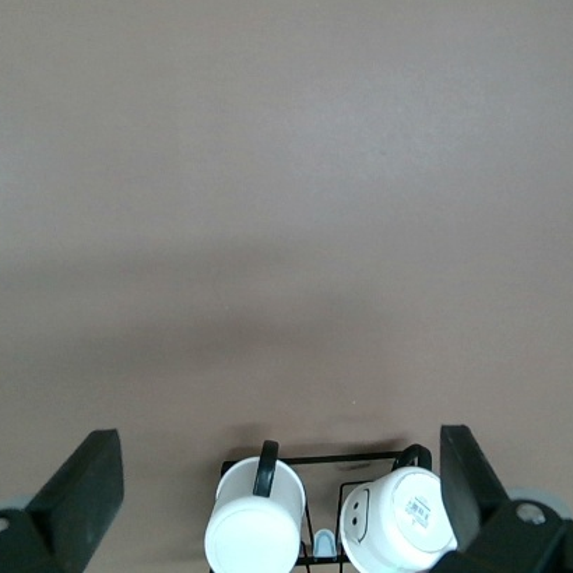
the cup at <253, 530> forward distance from tips along the gripper's pointing direction = 29cm
hand lateral shift for the cup at <253, 530> = left: 4cm
Image up/down needed from the gripper axis for the cup at <253, 530> = down
